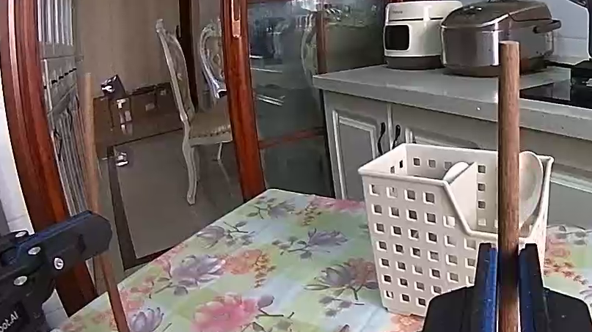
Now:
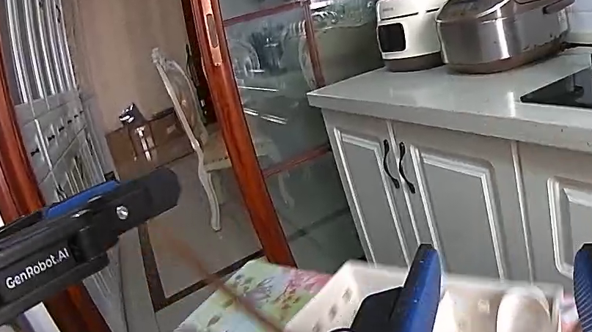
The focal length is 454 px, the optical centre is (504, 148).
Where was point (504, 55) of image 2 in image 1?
[495, 62]
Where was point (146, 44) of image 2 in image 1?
[139, 17]
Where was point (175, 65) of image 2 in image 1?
[174, 39]
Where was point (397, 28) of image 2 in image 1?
[403, 29]
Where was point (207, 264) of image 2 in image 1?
[179, 233]
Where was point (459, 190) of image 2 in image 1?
hidden
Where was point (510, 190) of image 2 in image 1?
hidden
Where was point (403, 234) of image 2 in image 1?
hidden
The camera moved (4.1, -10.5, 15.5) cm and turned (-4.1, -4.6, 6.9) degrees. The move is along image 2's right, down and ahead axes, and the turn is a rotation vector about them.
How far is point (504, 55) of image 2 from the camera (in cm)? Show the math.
In image 1: (495, 62)
Lens distortion: small
Corrected for the turn = (495, 62) rotated by (4.1, 4.6, -6.9) degrees = (519, 27)
Disparity in y = 27 - 55 = -28 px
Pixels from centre = 27 - 148 = -121 px
Depth = (focal length * move down - pixels from centre * move ahead) / disparity = (454 * (-10.5) - (-121) * 15.5) / (-28) = (-4767 - (-1875.5)) / (-28) = -2891.5 / (-28) = 103.3 cm
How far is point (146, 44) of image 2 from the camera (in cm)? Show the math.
In image 1: (139, 17)
Lens distortion: too large to triangulate
Depth: about 412.8 cm
